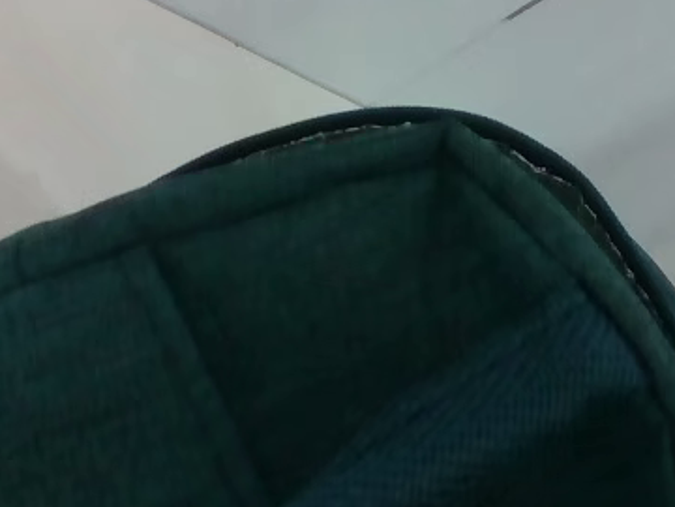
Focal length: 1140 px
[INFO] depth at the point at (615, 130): 87.4cm
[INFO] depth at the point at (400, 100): 70.1cm
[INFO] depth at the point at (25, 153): 39.9cm
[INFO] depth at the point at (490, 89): 72.9cm
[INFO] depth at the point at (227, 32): 56.8cm
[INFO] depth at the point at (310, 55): 61.4cm
